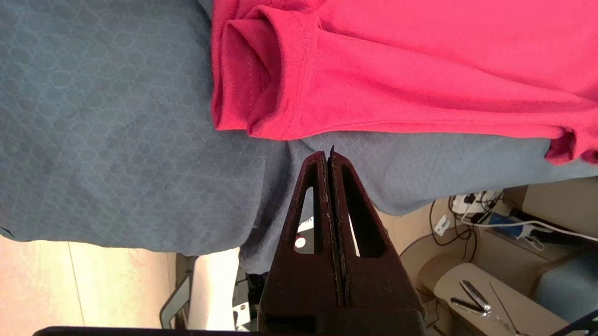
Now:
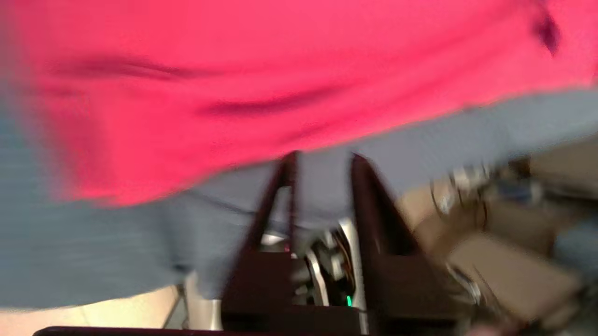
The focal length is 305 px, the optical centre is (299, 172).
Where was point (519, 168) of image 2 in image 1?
[513, 202]
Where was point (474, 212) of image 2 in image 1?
[466, 240]
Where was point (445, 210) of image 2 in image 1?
[440, 231]
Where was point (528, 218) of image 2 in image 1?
[517, 250]
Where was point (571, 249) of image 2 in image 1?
[555, 286]
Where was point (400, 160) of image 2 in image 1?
[460, 160]
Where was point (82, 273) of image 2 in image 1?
[186, 210]
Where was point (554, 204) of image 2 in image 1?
[542, 241]
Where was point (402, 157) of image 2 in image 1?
[463, 158]
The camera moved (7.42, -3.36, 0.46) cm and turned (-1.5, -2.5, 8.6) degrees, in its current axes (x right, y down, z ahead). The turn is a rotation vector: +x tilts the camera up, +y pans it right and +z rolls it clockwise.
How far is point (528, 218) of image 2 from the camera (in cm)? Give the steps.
In image 1: (517, 250)
Lens distortion: small
With the camera's turn undone = (517, 250) rotated by (1.5, 2.5, -8.6) degrees = (546, 209)
Shift in x = 546 - 528 = 18 px
Pixels from centre = 546 - 299 = 247 px
Depth = (focal length × move right - pixels from centre × move ahead) / shift = (305 × 7.42 - 247 × 0.46) / 18 = (2263.1 - 113.62) / 18 = 2149.48 / 18 = 119.4 cm
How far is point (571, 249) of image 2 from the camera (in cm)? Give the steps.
In image 1: (555, 286)
Lens distortion: small
With the camera's turn undone = (555, 286) rotated by (1.5, 2.5, -8.6) degrees = (591, 240)
Shift in x = 591 - 571 = 20 px
Pixels from centre = 591 - 299 = 292 px
Depth = (focal length × move right - pixels from centre × move ahead) / shift = (305 × 7.42 - 292 × 0.46) / 20 = (2263.1 - 134.32) / 20 = 2128.78 / 20 = 106.4 cm
